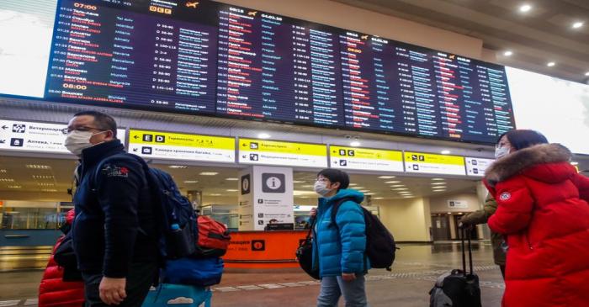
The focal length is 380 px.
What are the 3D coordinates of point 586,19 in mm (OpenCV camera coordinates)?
(9113, -4182, 11727)

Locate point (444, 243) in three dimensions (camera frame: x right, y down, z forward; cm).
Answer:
(873, 523, 2180)

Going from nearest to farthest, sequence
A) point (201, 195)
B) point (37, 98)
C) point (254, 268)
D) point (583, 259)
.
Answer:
point (583, 259)
point (37, 98)
point (254, 268)
point (201, 195)

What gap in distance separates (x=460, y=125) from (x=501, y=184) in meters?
8.66

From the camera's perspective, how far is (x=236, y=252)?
9.03 metres

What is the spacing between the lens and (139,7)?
7.23 m

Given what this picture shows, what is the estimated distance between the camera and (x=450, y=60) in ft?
33.8

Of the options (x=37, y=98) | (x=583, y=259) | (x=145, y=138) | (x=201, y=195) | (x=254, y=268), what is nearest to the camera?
(x=583, y=259)

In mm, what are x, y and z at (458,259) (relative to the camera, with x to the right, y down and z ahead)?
(4397, 2848, 10078)

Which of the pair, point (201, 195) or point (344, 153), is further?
point (201, 195)

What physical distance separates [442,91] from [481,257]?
4.72 m

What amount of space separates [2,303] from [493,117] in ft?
36.1

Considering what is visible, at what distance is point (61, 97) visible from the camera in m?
6.32

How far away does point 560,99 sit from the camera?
12320 mm

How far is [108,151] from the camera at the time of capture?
1.81m

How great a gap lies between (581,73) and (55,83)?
18.6 m

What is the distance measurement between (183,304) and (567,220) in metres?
2.05

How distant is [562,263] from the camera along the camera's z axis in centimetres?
157

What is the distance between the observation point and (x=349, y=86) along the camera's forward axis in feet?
28.9

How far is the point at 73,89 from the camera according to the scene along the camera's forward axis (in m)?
6.41

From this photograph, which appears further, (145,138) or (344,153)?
(344,153)

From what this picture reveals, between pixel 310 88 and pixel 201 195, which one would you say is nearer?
pixel 310 88

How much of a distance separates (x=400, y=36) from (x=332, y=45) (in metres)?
3.16
